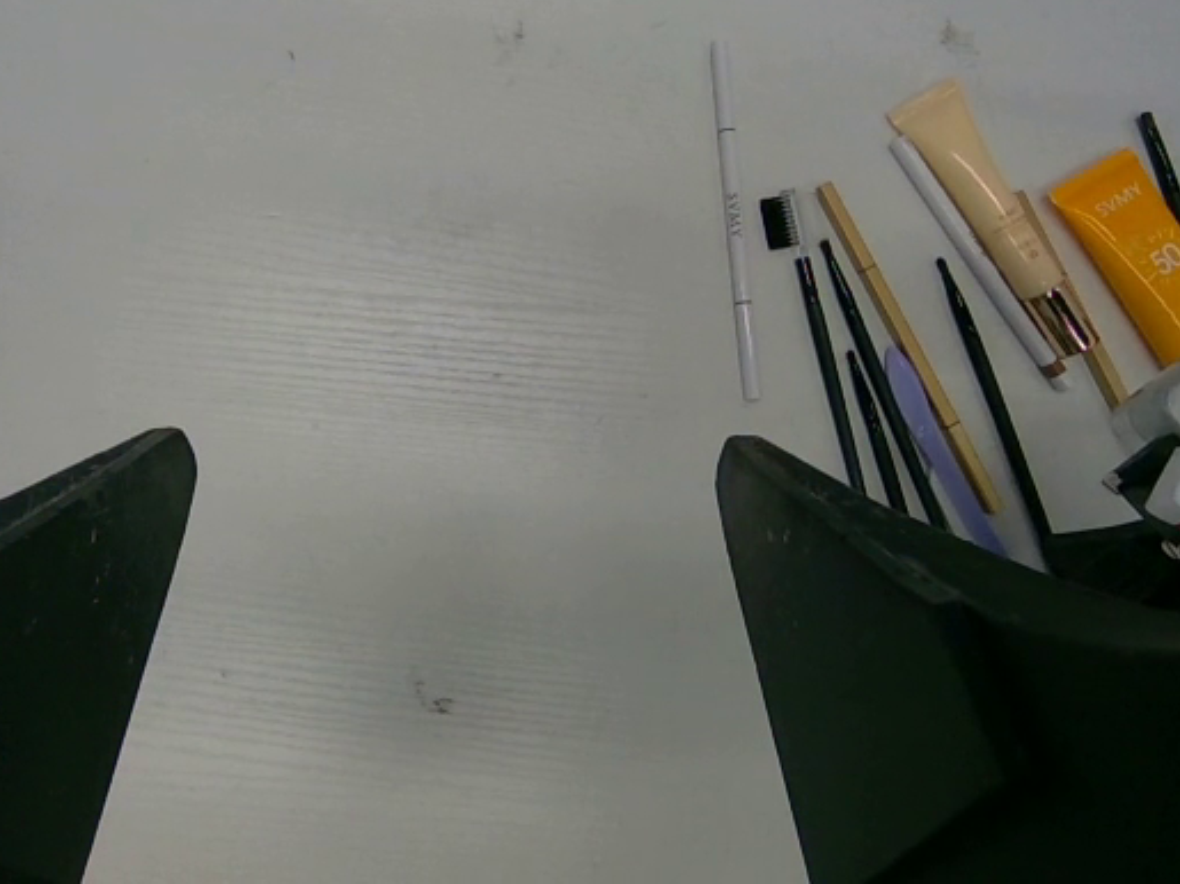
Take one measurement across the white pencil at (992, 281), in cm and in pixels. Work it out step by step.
Real size ≈ 12.5 cm
Edge pixels: (896, 140), (1065, 389)
Size in the image = sqrt((1065 - 896)^2 + (389 - 140)^2) = 301 px
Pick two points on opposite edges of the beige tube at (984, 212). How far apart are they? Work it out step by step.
Real size ≈ 12.3 cm
Edge pixels: (919, 94), (1062, 353)
Size in the image = sqrt((1062 - 919)^2 + (353 - 94)^2) = 296 px
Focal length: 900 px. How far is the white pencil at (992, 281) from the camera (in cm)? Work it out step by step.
Depth = focal length * real size / size in the image = 900 * 12.5 / 301 = 37.4 cm
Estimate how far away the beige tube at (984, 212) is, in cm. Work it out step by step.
Depth = focal length * real size / size in the image = 900 * 12.3 / 296 = 37.4 cm
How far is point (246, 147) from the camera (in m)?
0.364
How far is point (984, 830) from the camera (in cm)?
7.2
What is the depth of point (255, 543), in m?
0.348
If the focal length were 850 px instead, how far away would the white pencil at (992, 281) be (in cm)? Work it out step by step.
Depth = focal length * real size / size in the image = 850 * 12.5 / 301 = 35.3 cm
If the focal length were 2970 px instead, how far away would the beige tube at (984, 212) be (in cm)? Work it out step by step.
Depth = focal length * real size / size in the image = 2970 * 12.3 / 296 = 123.4 cm
